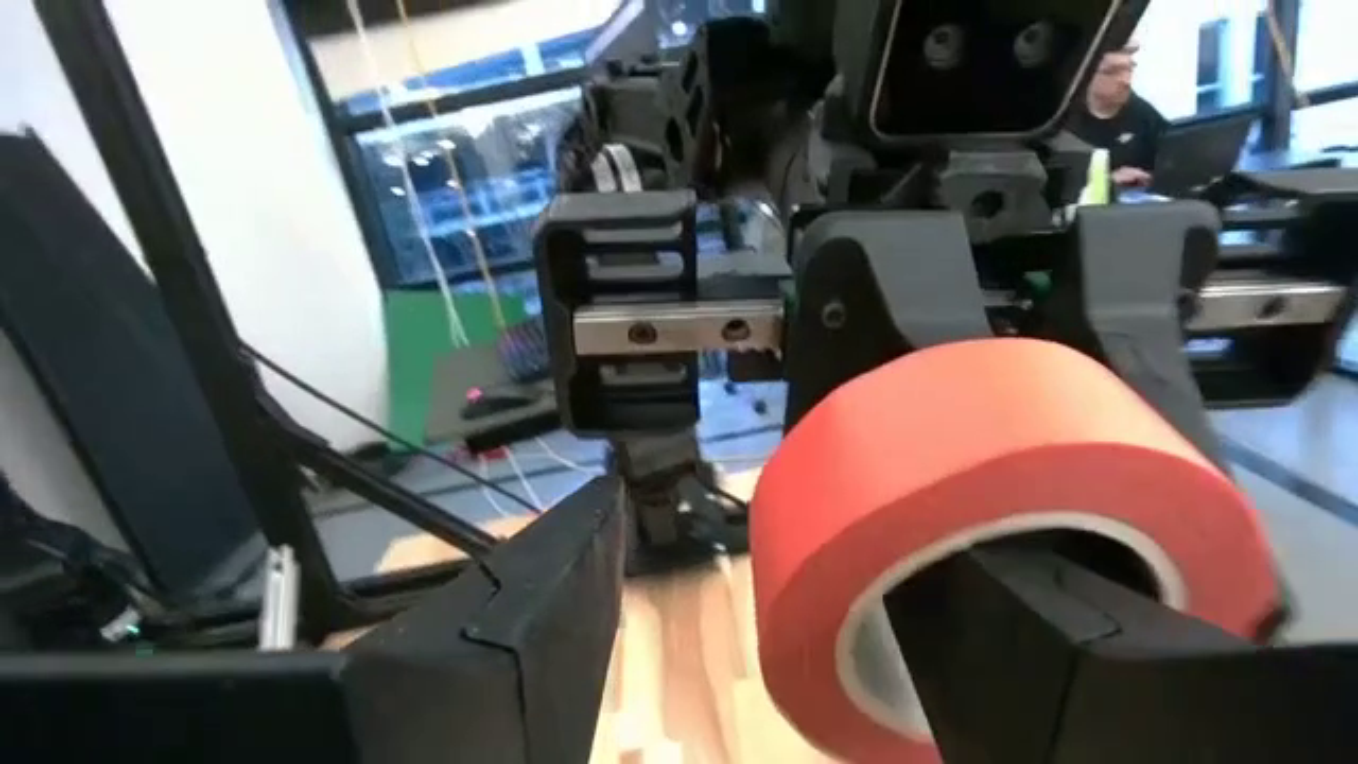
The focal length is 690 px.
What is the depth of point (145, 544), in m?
2.496
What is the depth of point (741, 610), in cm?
61.8
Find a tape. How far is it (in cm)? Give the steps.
Location: (987, 442)
Opposite edges: (758, 623), (1194, 450)
Span in the image = √((1194 − 758)² + (623 − 450)²) = 469 px
Actual span ≈ 5.6 cm
Distance from the camera = focal length × actual span ÷ span in the image = 690 × 5.6 ÷ 469 = 8.2 cm
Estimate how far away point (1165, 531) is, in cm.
8.2
